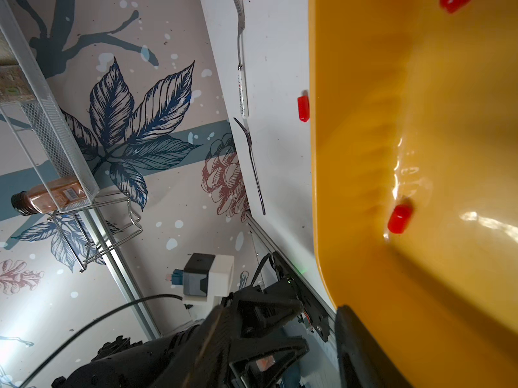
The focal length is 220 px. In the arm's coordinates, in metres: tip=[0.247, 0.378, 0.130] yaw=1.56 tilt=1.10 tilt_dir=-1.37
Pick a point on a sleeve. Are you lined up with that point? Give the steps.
Sleeve: at (400, 218)
Going straight down, the gripper lands at: (443, 225)
Gap right in the image ≈ -0.022 m
Gap up in the image ≈ -0.010 m, after correcting for the viewing angle (in raw pixels, the point is above the landing spot)
Image right, in the arm's axes = (cos(yaw), sin(yaw)) = (cos(1.56), sin(1.56)) = (0.011, 1.000)
Image up, in the arm's axes = (-sin(yaw), cos(yaw)) = (-1.000, 0.011)
Move = gap right × image right + gap up × image up = -0.022 × (0.011, 1.000) + (-0.010) × (-1.000, 0.011) = (0.010, -0.022) m
Target = tip + move = (0.247, 0.378) + (0.010, -0.022) = (0.257, 0.356) m
Length of the move = √(0.010² + (-0.022)²) = 0.024 m
Lined up (within 0.02 m)? 0.024 ≥ 0.02, so no
